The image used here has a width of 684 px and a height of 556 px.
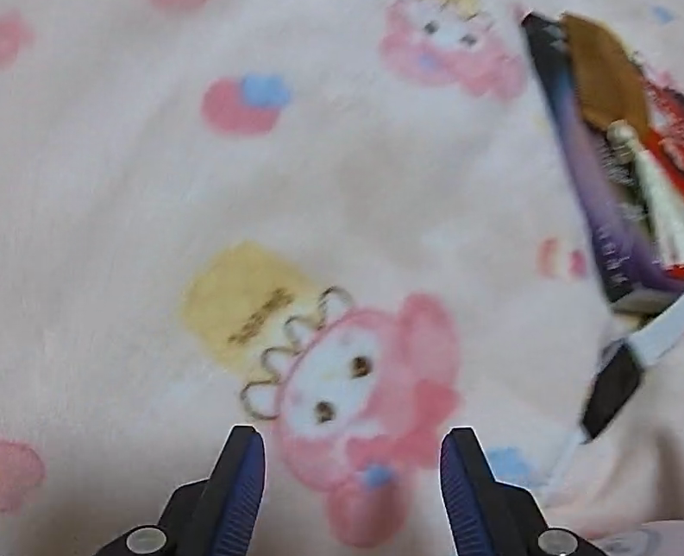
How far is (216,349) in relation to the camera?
148mm

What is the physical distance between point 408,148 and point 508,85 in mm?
80

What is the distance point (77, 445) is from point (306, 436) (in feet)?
0.216

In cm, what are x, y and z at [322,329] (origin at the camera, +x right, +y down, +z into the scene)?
(-0.6, 1.6, 16.4)

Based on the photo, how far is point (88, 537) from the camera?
11.2cm

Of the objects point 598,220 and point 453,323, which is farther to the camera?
point 598,220

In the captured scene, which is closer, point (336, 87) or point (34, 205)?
point (34, 205)

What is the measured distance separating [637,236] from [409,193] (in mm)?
108

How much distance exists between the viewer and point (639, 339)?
0.201 meters

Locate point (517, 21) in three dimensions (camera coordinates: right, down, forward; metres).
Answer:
(0.098, -0.146, 0.263)

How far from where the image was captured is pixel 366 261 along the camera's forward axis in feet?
0.585

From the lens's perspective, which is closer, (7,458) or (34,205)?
(7,458)

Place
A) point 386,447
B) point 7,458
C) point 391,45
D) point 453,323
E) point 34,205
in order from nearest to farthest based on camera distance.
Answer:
point 7,458 → point 34,205 → point 386,447 → point 453,323 → point 391,45

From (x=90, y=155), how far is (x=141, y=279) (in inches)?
1.74

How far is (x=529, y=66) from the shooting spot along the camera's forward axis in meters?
0.250

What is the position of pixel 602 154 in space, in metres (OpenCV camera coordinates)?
(0.123, -0.060, 0.226)

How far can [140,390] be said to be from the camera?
0.135 m

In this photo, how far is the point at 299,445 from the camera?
148 millimetres

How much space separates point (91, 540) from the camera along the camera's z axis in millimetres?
113

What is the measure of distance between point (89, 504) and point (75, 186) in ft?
0.301

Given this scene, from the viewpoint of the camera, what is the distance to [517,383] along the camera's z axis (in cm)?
18.1

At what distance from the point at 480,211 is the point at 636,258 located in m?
0.075

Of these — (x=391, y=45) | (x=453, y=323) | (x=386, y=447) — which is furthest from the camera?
(x=391, y=45)
